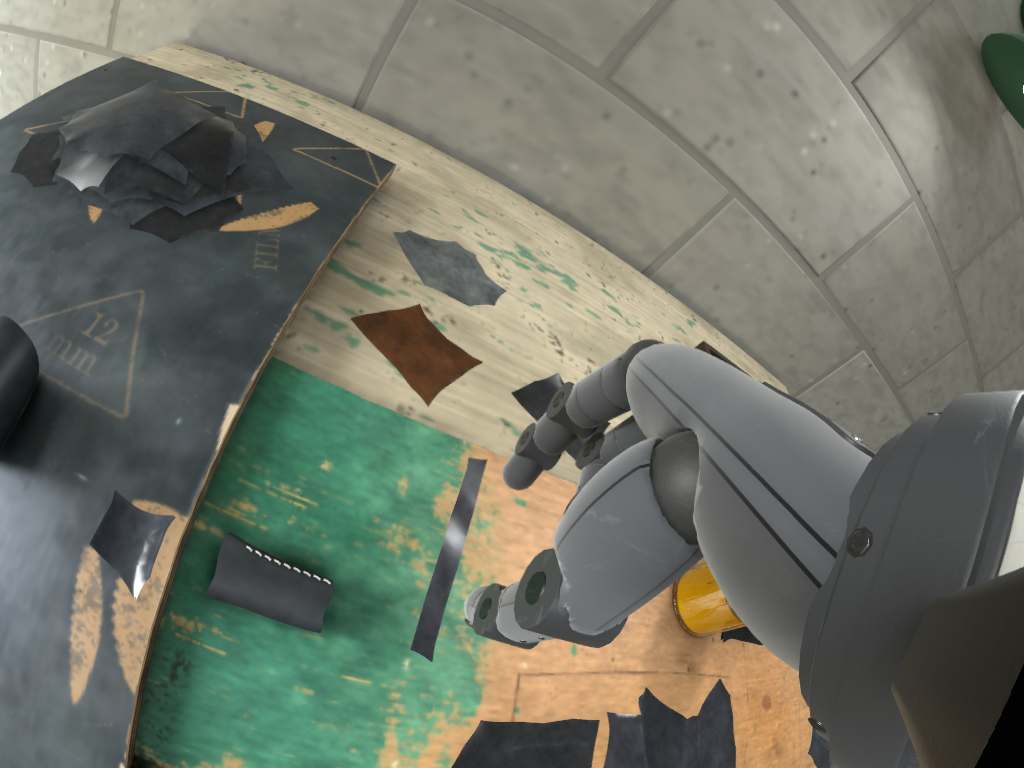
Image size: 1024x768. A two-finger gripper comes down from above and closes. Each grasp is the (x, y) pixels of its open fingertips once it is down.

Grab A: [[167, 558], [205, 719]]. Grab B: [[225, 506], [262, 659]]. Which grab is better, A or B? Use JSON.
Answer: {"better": "B", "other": "misses"}

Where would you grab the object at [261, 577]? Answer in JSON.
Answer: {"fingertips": [[259, 642], [283, 538]]}

